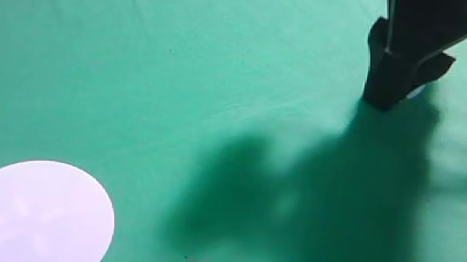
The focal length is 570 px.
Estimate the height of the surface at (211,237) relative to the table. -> around 0 mm
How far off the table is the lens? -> around 328 mm
